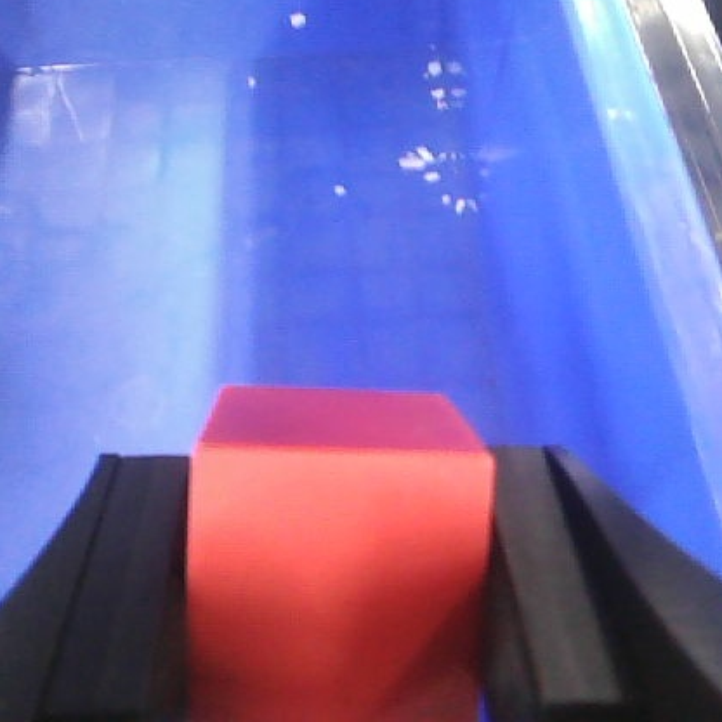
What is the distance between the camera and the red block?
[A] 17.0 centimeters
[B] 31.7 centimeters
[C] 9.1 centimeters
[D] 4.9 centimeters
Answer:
C
